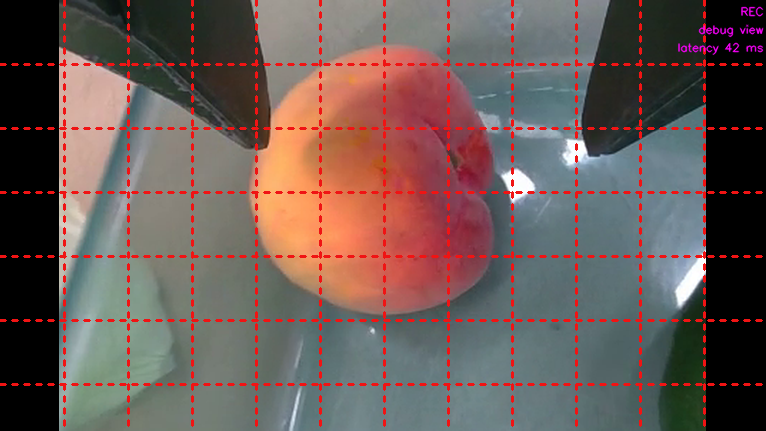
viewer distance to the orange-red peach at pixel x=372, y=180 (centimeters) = 15.5
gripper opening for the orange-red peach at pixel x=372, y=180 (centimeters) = 7.5
